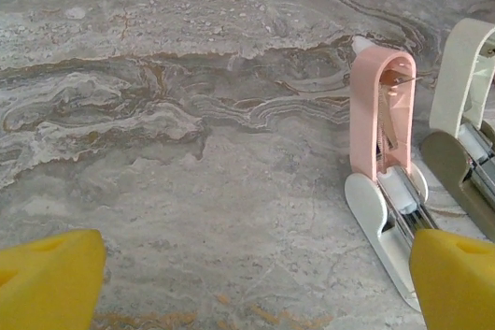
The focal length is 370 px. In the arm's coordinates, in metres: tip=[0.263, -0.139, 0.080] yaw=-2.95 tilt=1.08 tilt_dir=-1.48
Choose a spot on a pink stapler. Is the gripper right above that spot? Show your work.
Pink stapler: at (381, 140)
Where the gripper would land: (228, 295)
Error right in the image ≈ 0.061 m
Error up in the image ≈ 0.058 m
Image right, in the arm's axes = (cos(yaw), sin(yaw)) = (cos(-2.95), sin(-2.95)) = (-0.982, -0.190)
Image up, in the arm's axes = (-sin(yaw), cos(yaw)) = (0.190, -0.982)
Move = error right × image right + error up × image up = 0.061 × (-0.982, -0.190) + 0.058 × (0.190, -0.982) = (-0.049, -0.069) m
Target = tip + move = (0.263, -0.139) + (-0.049, -0.069) = (0.214, -0.208) m
Distance to move = √((-0.049)² + (-0.069)²) = 0.085 m
Lined up (within 0.02 m)? 0.085 ≥ 0.02, so no
